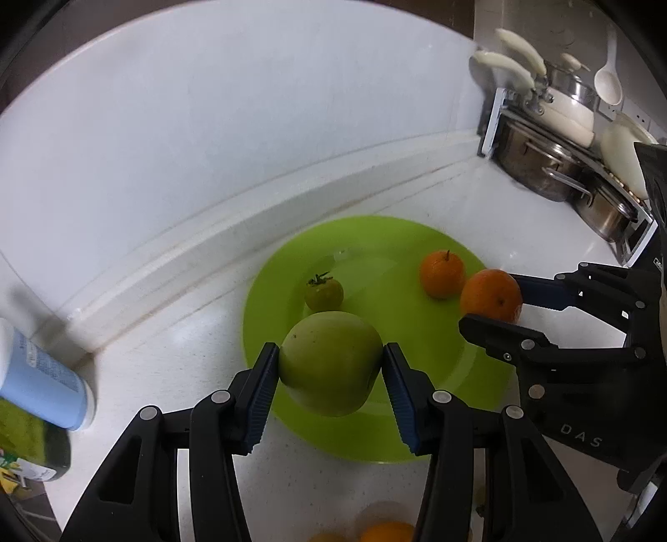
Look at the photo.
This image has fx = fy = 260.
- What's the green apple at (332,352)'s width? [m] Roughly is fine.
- Around 0.04 metres.
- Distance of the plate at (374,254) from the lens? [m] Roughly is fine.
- Around 0.24 metres.
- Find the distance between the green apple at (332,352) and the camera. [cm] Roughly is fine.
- Around 10 centimetres.
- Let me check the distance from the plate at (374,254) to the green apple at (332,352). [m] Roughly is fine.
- Around 0.16 metres.
